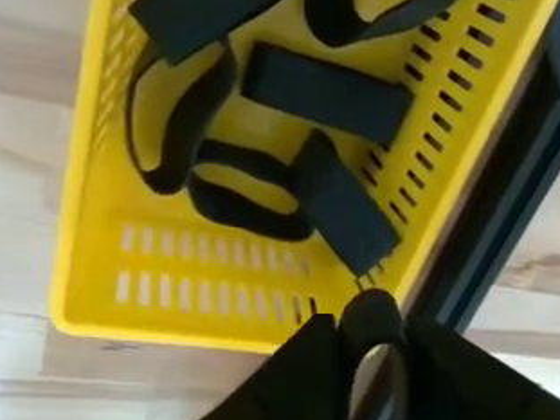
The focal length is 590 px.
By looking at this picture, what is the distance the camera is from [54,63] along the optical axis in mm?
201

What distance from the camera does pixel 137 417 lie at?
0.970 feet

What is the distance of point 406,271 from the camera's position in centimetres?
20.0

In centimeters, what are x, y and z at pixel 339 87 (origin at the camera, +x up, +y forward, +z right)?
(4.1, 20.0, 2.0)

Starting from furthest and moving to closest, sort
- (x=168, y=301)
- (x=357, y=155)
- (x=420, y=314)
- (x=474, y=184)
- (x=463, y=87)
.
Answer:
(x=420, y=314) > (x=474, y=184) > (x=357, y=155) > (x=168, y=301) > (x=463, y=87)

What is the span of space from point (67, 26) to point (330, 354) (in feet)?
0.51

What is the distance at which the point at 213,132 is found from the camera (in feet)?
0.71

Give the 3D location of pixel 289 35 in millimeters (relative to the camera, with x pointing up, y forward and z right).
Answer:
(59, 203, 3)

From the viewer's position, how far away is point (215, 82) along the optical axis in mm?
195

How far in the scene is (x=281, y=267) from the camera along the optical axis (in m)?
0.23

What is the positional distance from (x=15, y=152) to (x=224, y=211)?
0.08 meters

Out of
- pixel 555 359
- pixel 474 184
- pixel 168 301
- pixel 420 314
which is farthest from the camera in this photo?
pixel 555 359

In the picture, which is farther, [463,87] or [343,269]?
[343,269]

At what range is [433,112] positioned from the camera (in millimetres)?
193

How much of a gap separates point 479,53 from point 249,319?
11.8 centimetres

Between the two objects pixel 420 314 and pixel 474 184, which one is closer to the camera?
pixel 474 184

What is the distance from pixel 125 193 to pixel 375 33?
109mm

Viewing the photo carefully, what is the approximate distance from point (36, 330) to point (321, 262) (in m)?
0.13

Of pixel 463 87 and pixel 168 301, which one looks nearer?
pixel 463 87

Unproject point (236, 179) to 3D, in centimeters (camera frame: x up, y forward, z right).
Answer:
(1.2, 22.9, -1.6)

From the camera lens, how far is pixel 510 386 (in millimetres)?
71

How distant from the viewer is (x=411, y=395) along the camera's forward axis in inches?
3.69

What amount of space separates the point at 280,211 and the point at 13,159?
0.327 feet
